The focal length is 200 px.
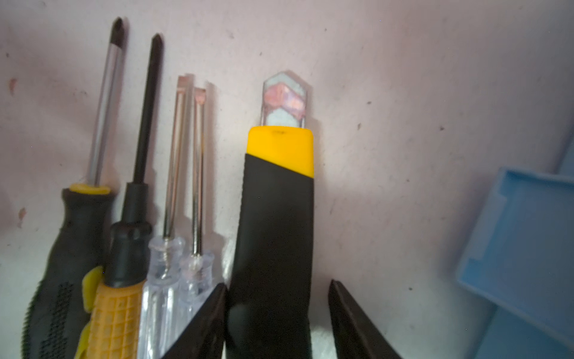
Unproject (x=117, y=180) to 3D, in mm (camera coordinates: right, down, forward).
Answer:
(-80, 1, 102)

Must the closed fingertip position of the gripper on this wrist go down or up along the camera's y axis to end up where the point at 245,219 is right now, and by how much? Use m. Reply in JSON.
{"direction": "up", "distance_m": 0.035}

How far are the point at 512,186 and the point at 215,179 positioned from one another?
0.12 meters

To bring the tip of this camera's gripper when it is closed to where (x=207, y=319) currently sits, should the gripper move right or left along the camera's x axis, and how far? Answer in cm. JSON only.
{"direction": "left", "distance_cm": 2.3}

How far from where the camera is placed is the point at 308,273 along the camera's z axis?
84mm

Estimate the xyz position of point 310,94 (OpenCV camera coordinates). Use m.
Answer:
(0.016, -0.036, 0.093)

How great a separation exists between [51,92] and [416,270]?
198mm

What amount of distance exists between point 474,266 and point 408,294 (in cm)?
2.9

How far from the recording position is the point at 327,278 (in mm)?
97

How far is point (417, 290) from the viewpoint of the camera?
0.09 m

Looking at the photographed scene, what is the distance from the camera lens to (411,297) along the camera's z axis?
9.4 centimetres

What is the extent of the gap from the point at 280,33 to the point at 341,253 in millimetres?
100

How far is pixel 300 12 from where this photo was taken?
9.1 cm

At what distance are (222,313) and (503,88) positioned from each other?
0.15m

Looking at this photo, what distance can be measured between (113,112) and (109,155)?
0.02 meters

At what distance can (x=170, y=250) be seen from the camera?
0.308 ft

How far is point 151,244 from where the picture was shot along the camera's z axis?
94 mm

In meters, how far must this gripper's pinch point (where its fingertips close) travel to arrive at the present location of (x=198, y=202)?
0.05

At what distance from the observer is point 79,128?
102mm

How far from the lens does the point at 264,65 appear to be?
0.09 m

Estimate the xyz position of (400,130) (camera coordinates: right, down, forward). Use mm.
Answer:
(56, -20, 90)

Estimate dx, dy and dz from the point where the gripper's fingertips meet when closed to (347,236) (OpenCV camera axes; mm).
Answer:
(35, -25, 1)
